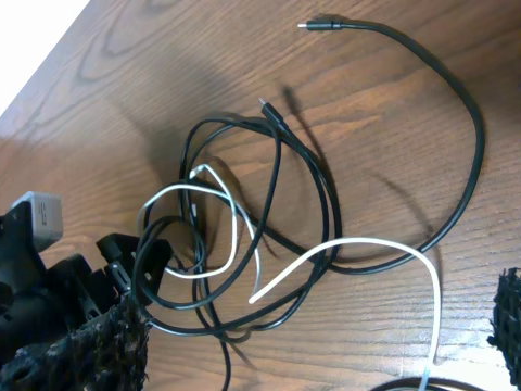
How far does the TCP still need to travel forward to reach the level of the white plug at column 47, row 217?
0.183 metres.
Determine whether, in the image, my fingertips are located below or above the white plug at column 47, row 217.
Below.
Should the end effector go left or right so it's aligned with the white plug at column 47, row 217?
Left.
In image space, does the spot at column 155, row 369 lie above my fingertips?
No.
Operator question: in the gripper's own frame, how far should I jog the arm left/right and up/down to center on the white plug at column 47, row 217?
Left by 0.217 metres; down by 0.068 metres.
